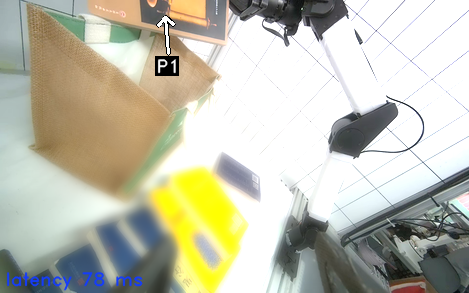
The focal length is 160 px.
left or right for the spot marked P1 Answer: left
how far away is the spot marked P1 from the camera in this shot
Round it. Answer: 28 cm
